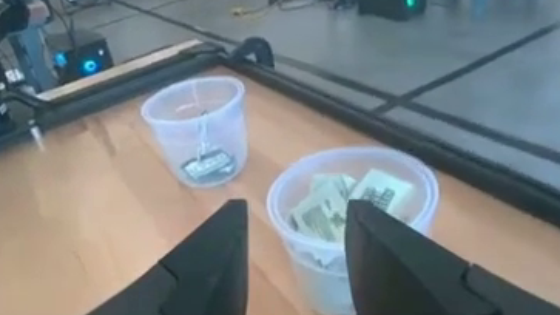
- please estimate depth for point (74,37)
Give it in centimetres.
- Roughly 275.7cm
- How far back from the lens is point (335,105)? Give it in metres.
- Roughly 0.588m
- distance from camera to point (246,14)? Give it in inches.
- Roughly 159.2in
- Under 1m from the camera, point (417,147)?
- Yes
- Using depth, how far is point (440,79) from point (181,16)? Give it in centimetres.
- Roughly 234.6cm
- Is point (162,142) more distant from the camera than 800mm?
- No
